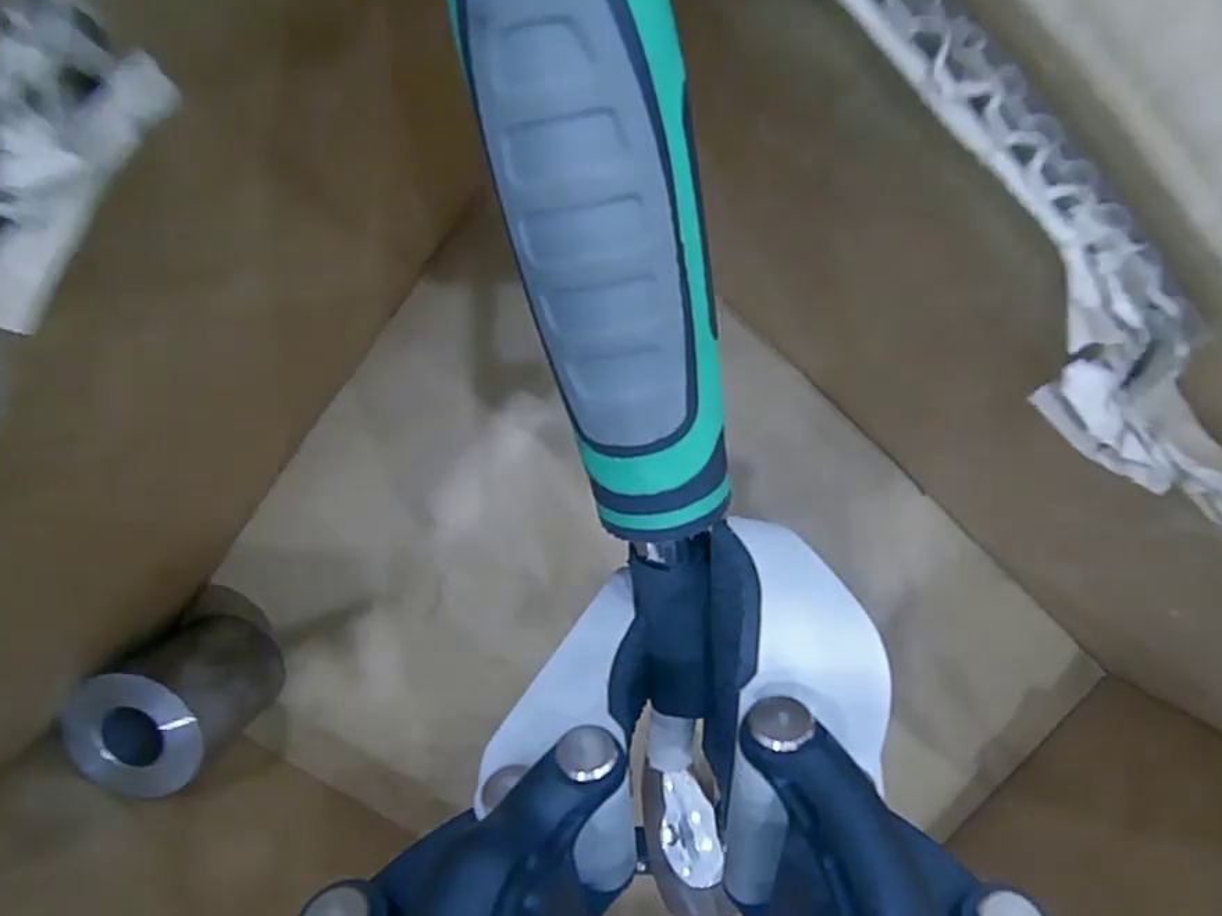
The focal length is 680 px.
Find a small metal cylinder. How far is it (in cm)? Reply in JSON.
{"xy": [139, 726], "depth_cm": 18.9}
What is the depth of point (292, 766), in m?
0.244
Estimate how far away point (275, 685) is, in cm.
23.0
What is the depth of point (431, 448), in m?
0.222
